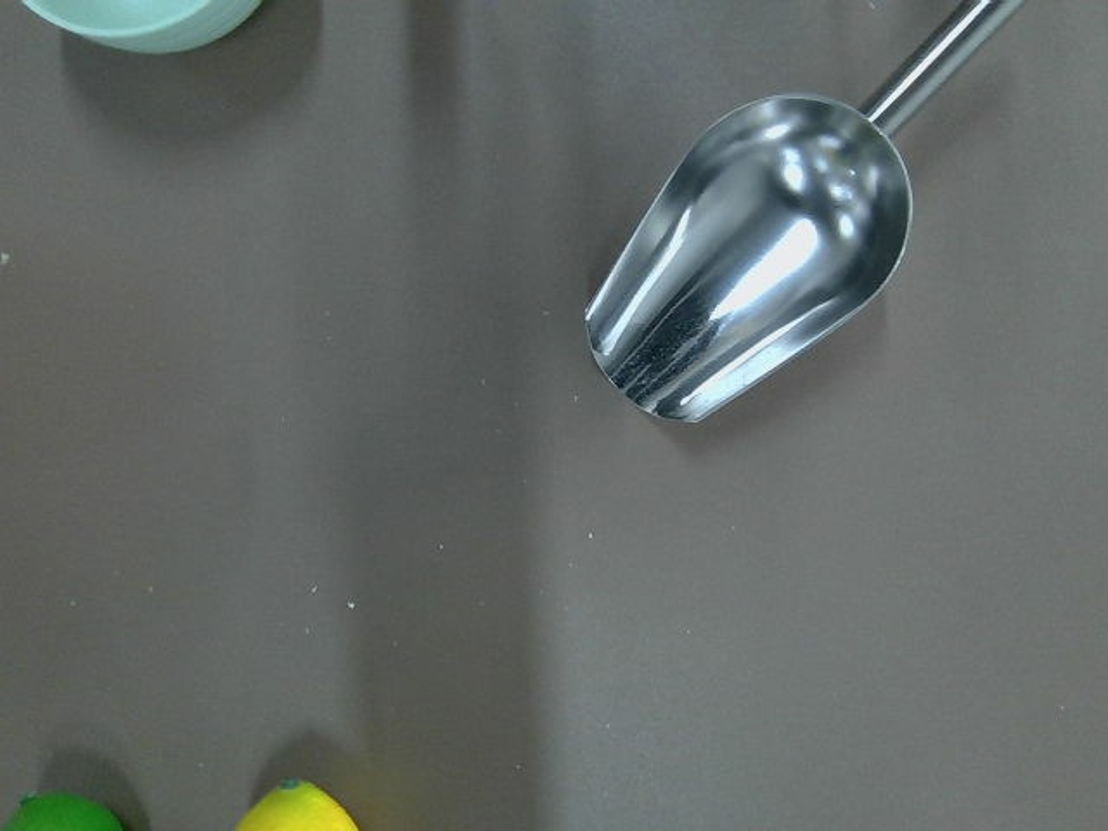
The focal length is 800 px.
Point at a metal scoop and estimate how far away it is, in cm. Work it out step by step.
Position in the image: (771, 234)
Endpoints: (737, 111), (894, 268)
Span in the image = sqrt((894 - 737)**2 + (268 - 111)**2) = 222 px
Actual span ~ 9.0 cm
Distance = focal length * actual span / span in the image = 800 * 9.0 / 222 = 32.4 cm
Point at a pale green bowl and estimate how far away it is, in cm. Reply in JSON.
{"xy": [148, 26], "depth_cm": 33.8}
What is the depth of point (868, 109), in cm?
32.4
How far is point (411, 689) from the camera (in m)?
0.37
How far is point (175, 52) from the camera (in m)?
0.40
